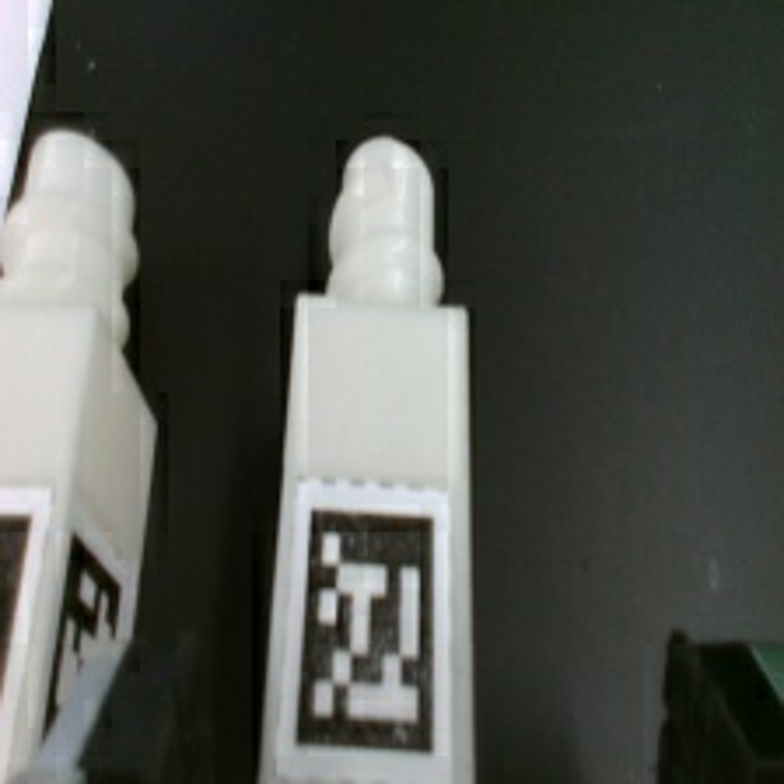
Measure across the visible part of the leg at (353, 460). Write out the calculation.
Actual size ≈ 2.9 cm
Edge pixels: (285, 460), (467, 460)
Apparent size = 467 - 285 = 182 px
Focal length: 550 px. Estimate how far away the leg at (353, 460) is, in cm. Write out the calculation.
Distance from the camera = focal length * actual size / apparent size = 550 * 2.9 / 182 = 8.8 cm
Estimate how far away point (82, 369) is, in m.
0.090
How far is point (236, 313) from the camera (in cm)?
12.9
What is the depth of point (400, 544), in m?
0.084
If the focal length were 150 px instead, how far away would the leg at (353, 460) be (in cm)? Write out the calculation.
Distance from the camera = focal length * actual size / apparent size = 150 * 2.9 / 182 = 2.4 cm
